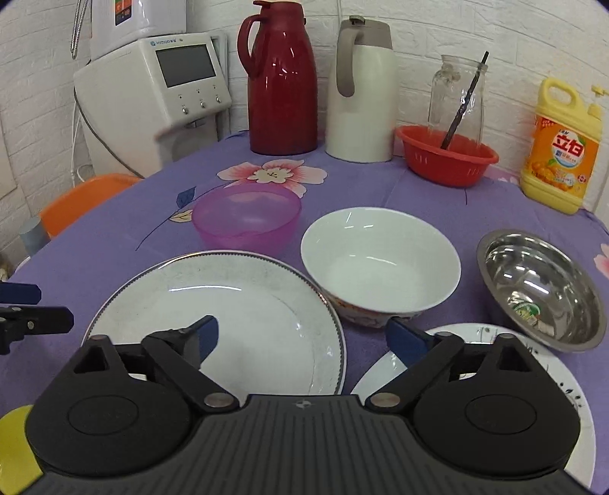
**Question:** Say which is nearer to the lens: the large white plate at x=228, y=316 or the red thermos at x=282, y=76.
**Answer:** The large white plate.

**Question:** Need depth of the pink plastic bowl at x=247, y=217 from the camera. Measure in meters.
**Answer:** 0.293 m.

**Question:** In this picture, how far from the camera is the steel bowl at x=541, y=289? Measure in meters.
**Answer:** 0.193 m.

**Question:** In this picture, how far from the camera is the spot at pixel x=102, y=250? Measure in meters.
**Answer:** 0.268 m.

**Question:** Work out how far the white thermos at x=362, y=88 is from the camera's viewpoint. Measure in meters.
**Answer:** 0.389 m.

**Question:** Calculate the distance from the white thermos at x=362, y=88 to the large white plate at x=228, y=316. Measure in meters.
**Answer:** 0.385 m.

